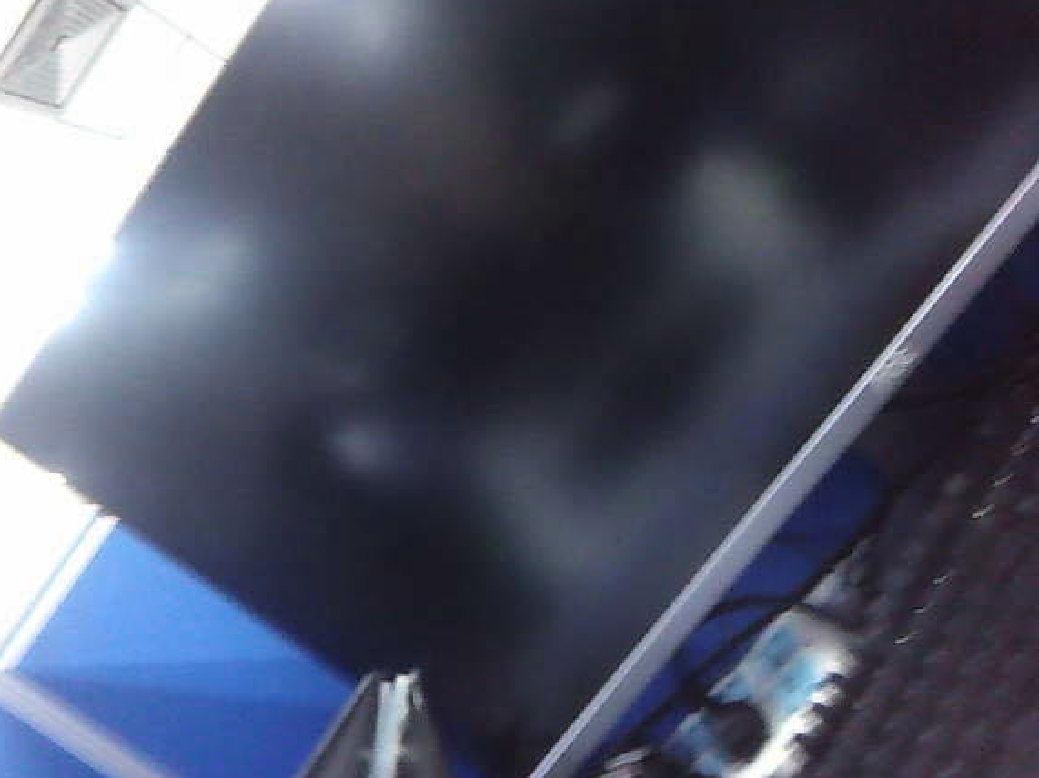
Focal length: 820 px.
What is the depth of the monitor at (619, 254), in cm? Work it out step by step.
Real size ≈ 34.1 cm
Edges: (268, 4), (831, 405)
Size in pixels = √((831 − 268)² + (405 − 4)²) = 691 px
Distance = focal length × real size / size in pixels = 820 × 34.1 / 691 = 40.5 cm
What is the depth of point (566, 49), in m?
0.397
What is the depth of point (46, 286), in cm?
416.0
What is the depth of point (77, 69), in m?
3.651
